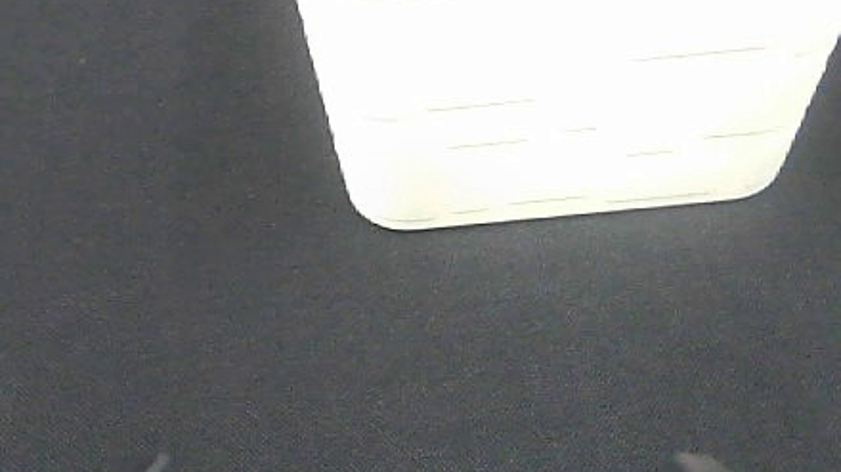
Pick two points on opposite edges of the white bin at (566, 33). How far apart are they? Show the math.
Real size ≈ 21.0 cm
Edge pixels: (306, 41), (836, 41)
Apparent size = 836 - 306 = 530 px
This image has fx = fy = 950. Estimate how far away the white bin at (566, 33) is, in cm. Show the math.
Depth = focal length · real size / apparent size = 950 · 21.0 / 530 = 37.6 cm
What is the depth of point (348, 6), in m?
0.349
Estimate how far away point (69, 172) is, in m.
0.499
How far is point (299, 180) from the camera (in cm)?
48.9
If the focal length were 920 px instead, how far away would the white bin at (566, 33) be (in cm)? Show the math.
Depth = focal length · real size / apparent size = 920 · 21.0 / 530 = 36.5 cm
